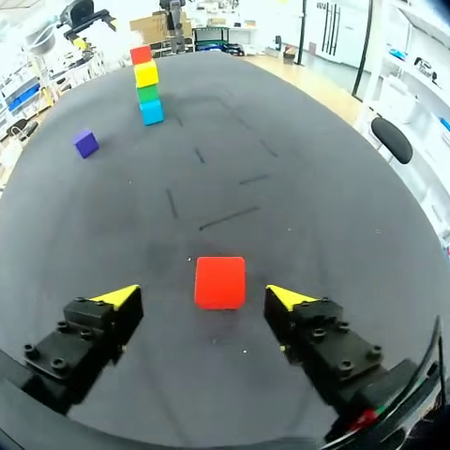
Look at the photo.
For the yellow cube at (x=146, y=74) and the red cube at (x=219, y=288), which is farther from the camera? yellow cube
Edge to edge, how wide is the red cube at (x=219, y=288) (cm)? 3.0
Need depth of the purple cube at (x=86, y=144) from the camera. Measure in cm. 22.8
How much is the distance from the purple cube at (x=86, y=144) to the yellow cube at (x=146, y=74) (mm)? 130
